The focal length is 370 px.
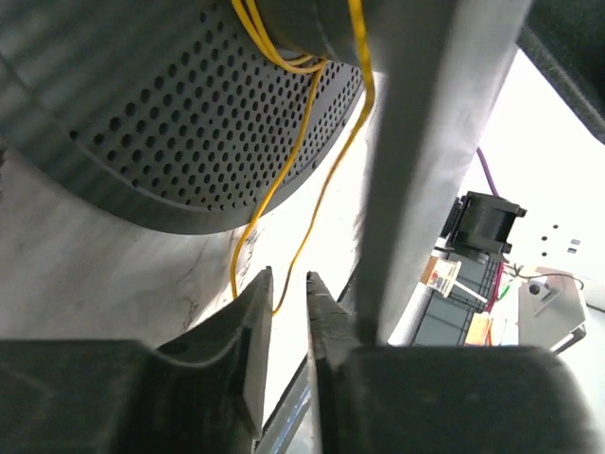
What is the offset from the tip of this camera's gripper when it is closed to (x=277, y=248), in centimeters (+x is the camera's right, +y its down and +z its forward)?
(-0.7, -1.1, 3.2)

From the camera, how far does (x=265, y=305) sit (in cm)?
10.9

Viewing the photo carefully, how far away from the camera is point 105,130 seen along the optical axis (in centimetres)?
7.5

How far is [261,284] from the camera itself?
0.409 feet

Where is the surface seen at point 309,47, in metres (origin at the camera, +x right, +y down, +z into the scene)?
(0.001, -0.052, 0.104)

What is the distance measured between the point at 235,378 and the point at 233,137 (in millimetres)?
75

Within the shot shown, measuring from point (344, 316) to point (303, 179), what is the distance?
0.09 metres

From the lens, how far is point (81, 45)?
65 mm

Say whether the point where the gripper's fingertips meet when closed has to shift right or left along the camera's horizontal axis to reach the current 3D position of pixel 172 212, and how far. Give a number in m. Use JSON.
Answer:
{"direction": "left", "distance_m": 0.030}

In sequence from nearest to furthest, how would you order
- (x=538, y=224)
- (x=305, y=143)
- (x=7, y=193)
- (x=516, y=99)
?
1. (x=7, y=193)
2. (x=305, y=143)
3. (x=538, y=224)
4. (x=516, y=99)

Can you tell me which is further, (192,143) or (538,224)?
(538,224)

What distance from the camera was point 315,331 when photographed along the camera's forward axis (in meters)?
0.09

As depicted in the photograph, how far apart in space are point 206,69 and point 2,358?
0.264ft

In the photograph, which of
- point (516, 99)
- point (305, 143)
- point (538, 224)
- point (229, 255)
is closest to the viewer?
point (229, 255)

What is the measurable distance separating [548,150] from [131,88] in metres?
0.79

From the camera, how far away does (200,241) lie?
0.12 metres

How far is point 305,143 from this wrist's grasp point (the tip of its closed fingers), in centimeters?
5.9

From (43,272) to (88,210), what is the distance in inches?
0.60

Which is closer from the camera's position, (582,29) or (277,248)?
(582,29)

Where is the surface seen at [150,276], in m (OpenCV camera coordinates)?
(-0.044, 0.013, 0.105)

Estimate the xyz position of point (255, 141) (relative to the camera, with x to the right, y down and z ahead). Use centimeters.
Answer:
(-1.7, -3.1, 12.7)

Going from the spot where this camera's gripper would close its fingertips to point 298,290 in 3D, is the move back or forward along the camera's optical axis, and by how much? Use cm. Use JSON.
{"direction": "forward", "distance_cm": 8.8}

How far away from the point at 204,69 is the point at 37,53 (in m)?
0.04

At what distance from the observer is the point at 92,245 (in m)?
0.08

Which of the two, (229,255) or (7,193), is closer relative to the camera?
(7,193)

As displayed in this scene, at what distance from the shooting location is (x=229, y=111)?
0.352 ft

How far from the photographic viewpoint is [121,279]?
95 mm
